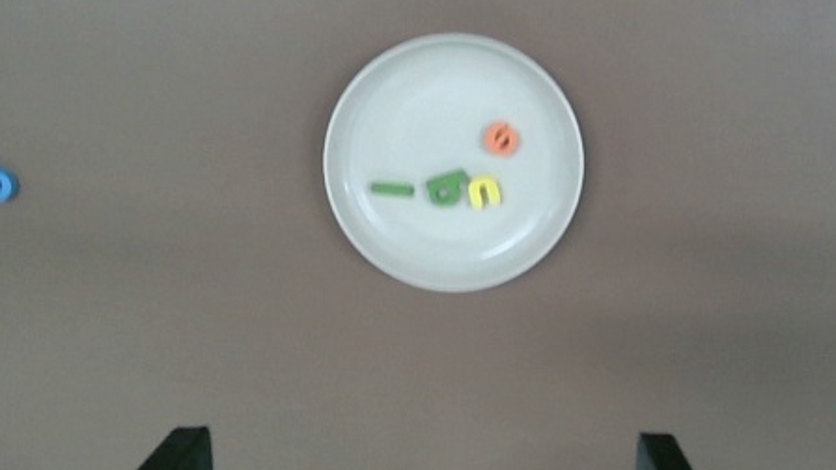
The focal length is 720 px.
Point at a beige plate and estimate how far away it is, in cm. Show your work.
Position in the image: (420, 109)
Edge pixels: (323, 163), (585, 163)
Size in the image = 585 − 323 = 262 px
Real size ≈ 20.1 cm
Distance = focal length × real size ÷ size in the image = 720 × 20.1 ÷ 262 = 55.2 cm
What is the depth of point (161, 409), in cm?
63.0
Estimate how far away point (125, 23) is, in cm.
55.8
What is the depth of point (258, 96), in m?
0.569
